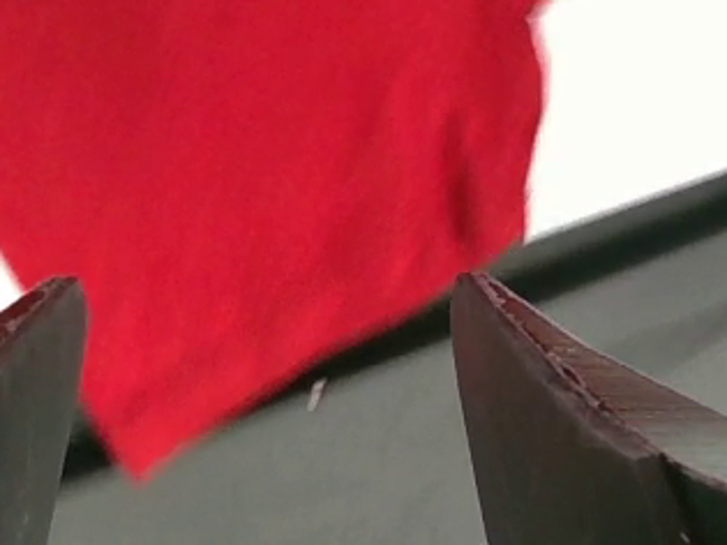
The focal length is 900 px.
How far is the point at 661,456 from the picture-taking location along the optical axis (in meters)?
0.08

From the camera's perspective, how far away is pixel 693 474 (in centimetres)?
7.3

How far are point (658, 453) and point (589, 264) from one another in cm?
32.4

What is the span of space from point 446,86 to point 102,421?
0.545 ft

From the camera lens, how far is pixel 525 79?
0.33 meters

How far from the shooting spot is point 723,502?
6.5 cm

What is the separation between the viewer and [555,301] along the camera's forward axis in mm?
392

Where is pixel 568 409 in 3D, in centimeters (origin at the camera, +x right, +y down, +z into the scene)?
(2.1, 1.4, 9.6)

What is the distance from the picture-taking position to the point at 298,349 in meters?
0.33

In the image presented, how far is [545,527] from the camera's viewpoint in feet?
0.35

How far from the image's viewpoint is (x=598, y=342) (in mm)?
418

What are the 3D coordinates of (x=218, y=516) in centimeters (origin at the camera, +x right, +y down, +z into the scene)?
(-5.6, 9.2, 34.6)

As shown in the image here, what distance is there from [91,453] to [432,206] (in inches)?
5.89

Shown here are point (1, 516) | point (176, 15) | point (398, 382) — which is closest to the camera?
point (1, 516)

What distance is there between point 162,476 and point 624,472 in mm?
268

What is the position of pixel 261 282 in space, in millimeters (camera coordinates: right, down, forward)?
(-36, 3, 312)

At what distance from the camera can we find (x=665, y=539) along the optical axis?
74 millimetres

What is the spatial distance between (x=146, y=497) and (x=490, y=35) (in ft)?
0.68

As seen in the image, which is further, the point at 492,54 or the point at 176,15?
the point at 492,54

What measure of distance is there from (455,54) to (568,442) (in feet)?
0.77

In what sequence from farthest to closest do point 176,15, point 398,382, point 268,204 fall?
point 398,382 > point 268,204 > point 176,15

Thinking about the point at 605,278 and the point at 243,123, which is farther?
the point at 605,278

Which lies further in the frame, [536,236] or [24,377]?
[536,236]
